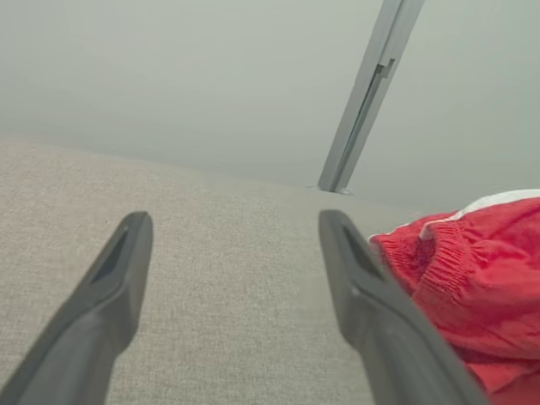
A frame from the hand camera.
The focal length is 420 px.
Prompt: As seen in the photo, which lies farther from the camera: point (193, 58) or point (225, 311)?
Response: point (193, 58)

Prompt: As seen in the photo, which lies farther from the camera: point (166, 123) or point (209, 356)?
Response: point (166, 123)

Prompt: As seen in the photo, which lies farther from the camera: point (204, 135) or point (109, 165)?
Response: point (204, 135)

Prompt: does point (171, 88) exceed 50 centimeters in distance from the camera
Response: yes

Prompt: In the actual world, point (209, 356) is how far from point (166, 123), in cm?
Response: approximately 53.2 centimeters

